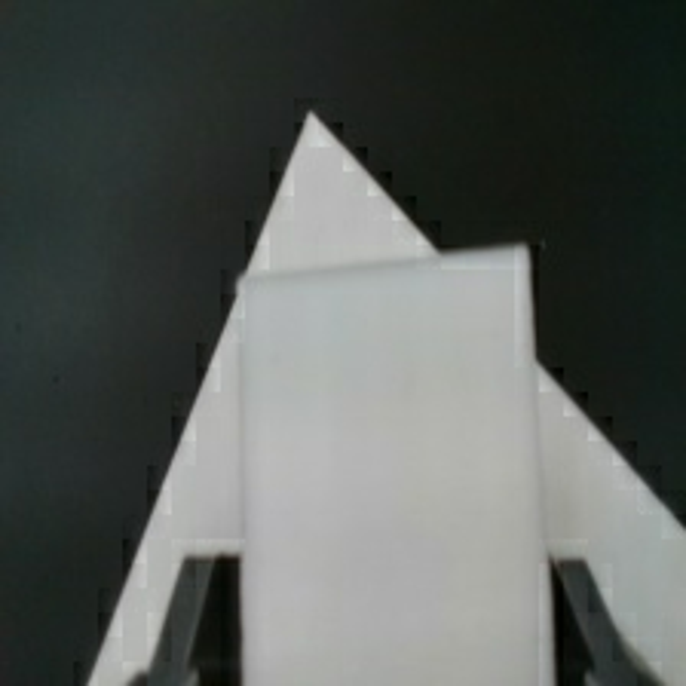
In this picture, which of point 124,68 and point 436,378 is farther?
point 124,68

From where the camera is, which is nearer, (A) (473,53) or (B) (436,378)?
(B) (436,378)

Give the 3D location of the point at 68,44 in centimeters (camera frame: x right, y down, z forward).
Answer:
(-8.6, -5.1, 15.0)

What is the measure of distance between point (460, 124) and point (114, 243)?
0.108 metres

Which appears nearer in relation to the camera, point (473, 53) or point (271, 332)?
point (271, 332)

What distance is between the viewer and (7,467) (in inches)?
5.64

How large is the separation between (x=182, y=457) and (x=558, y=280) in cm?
11.3

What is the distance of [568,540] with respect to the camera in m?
0.117

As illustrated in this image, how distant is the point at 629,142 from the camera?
0.495ft

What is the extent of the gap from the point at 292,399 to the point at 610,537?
7.9 centimetres

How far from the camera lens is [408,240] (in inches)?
4.72

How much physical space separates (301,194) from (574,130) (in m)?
0.089

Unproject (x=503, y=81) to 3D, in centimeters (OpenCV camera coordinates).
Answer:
(4.9, -4.5, 15.1)

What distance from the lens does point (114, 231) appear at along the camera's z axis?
0.147 m

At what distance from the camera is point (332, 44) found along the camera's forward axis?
0.151m

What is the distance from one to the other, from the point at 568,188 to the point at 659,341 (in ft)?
0.125

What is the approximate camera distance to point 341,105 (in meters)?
0.150

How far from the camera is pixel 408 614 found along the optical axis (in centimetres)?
10.2

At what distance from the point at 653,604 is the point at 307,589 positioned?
8.4 centimetres

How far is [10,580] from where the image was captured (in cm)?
14.2

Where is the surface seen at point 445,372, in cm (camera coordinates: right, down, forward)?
(2.1, 0.4, 10.4)
